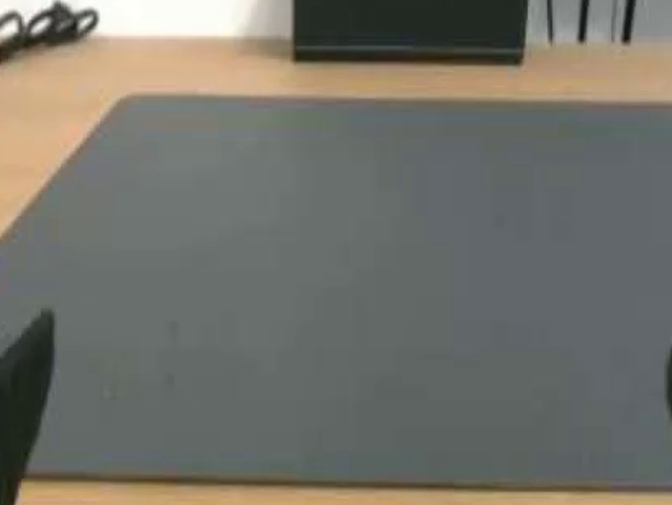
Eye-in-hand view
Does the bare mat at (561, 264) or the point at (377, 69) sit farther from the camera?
the point at (377, 69)
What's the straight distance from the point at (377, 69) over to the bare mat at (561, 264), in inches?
approximately 14.4in
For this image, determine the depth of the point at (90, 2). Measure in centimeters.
approximately 81.1cm
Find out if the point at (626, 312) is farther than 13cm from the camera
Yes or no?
yes
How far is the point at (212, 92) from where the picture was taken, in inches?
approximately 23.9in
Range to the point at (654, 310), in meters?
approximately 0.313m
